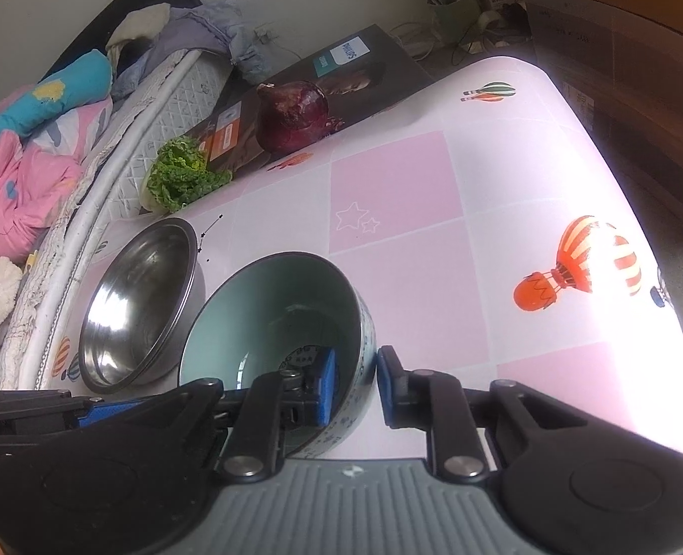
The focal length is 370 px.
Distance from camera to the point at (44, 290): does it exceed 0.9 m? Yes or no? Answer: no
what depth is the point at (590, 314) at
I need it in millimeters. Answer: Approximately 160 mm.
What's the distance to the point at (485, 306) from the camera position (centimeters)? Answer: I'd estimate 19.1 cm.
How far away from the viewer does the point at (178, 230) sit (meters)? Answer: It's 0.305 m away.
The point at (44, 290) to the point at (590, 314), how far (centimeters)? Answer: Estimated: 73.7 cm.
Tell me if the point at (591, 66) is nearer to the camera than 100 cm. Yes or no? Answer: yes
